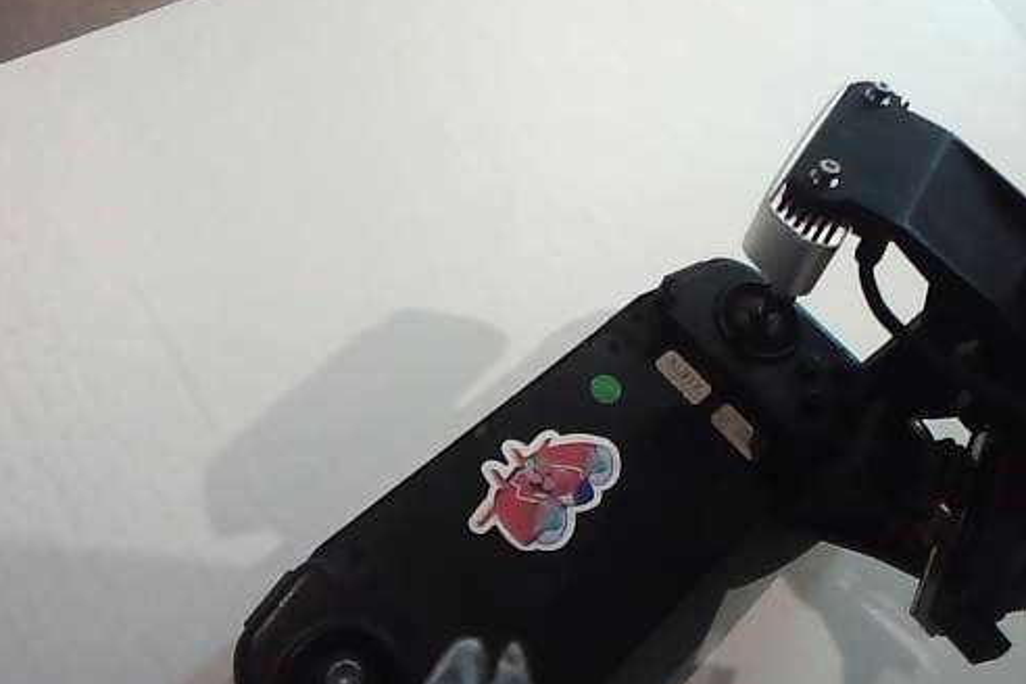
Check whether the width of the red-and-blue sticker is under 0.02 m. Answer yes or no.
no
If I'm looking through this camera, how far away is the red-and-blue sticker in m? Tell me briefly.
Approximately 0.291 m.
